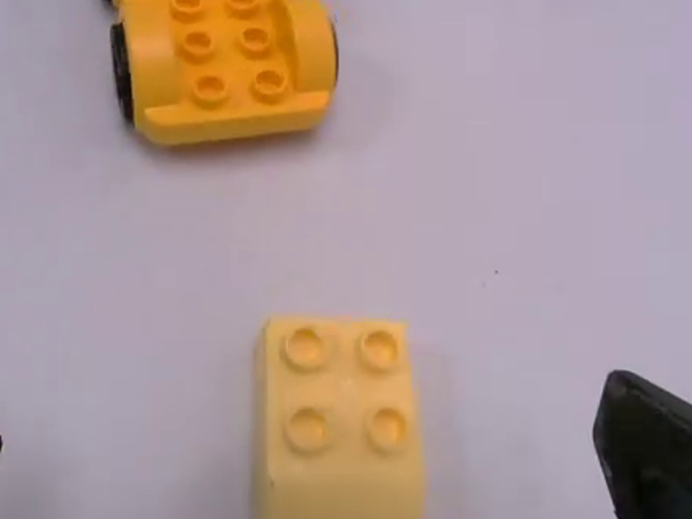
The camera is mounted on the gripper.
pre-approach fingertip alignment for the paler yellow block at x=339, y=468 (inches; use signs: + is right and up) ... (0.4, -1.2)
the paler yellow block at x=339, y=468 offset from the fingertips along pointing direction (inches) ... 0.6
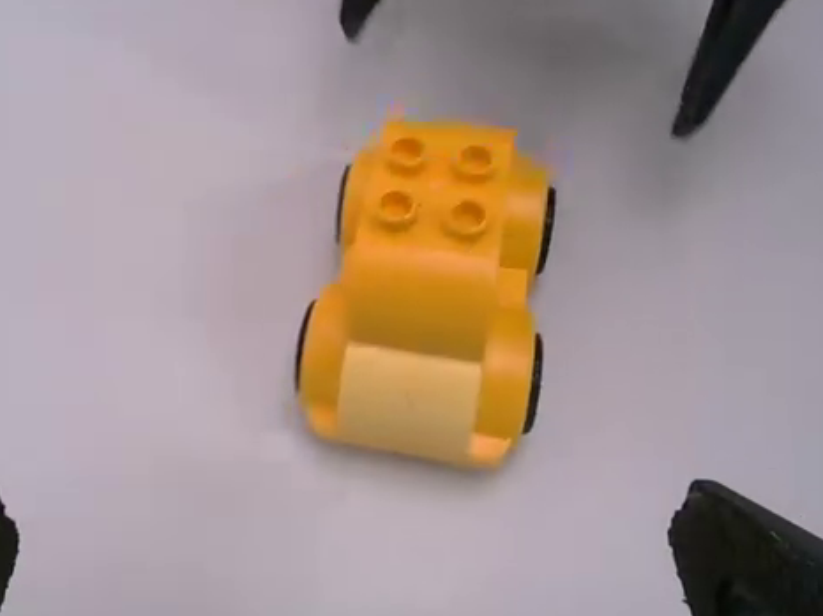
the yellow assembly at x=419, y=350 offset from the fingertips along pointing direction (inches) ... 2.5
